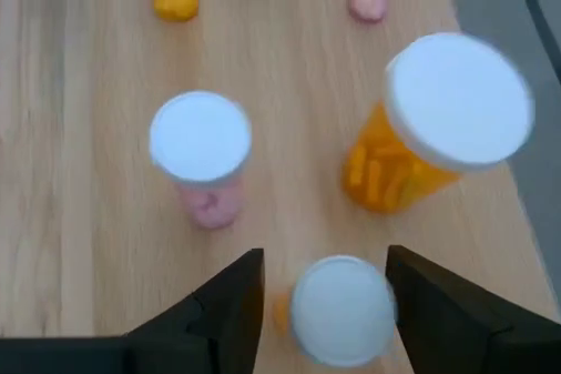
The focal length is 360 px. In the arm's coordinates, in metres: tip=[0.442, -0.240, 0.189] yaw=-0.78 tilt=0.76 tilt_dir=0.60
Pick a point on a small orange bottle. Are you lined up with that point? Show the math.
Small orange bottle: pixel (343, 314)
Spot straight below the gripper: (325, 262)
Gap right in the picture ≈ -0.002 m
Gap up in the picture ≈ -0.017 m
Picture right, in the arm's axes = (cos(yaw), sin(yaw)) = (cos(-0.78), sin(-0.78)) = (0.711, -0.703)
Picture up, in the arm's axes = (-sin(yaw), cos(yaw)) = (0.703, 0.711)
Move = gap right × picture right + gap up × picture up = -0.002 × (0.711, -0.703) + (-0.017) × (0.703, 0.711) = (-0.013, -0.011) m
Goal = tip + move = (0.442, -0.240) + (-0.013, -0.011) = (0.429, -0.251) m
Length of the move = √((-0.013)² + (-0.011)²) = 0.017 m
Lined up (within 0.02 m)? 0.017 < 0.02, so yes
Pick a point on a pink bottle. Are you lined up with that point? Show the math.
Pink bottle: pixel (200, 150)
Spot straight below the gripper: (325, 262)
Gap right in the picture ≈ -0.038 m
Gap up in the picture ≈ 0.024 m
Picture right, in the arm's axes = (cos(yaw), sin(yaw)) = (cos(-0.78), sin(-0.78)) = (0.711, -0.703)
Picture up, in the arm's axes = (-sin(yaw), cos(yaw)) = (0.703, 0.711)
Move = gap right × picture right + gap up × picture up = -0.038 × (0.711, -0.703) + 0.024 × (0.703, 0.711) = (-0.010, 0.044) m
Goal = tip + move = (0.442, -0.240) + (-0.010, 0.044) = (0.432, -0.196) m
Length of the move = √((-0.010)² + 0.044²) = 0.045 m
Lined up (within 0.02 m)? 0.045 ≥ 0.02, so no
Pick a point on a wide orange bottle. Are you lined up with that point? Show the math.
Wide orange bottle: pixel (437, 133)
Spot straight below the gripper: (325, 262)
Gap right in the picture ≈ 0.028 m
Gap up in the picture ≈ 0.034 m
Picture right, in the arm's axes = (cos(yaw), sin(yaw)) = (cos(-0.78), sin(-0.78)) = (0.711, -0.703)
Picture up, in the arm's axes = (-sin(yaw), cos(yaw)) = (0.703, 0.711)
Move = gap right × picture right + gap up × picture up = 0.028 × (0.711, -0.703) + 0.034 × (0.703, 0.711) = (0.044, 0.004) m
Goal = tip + move = (0.442, -0.240) + (0.044, 0.004) = (0.486, -0.236) m
Length of the move = √(0.044² + 0.004²) = 0.044 m
Lined up (within 0.02 m)? 0.044 ≥ 0.02, so no
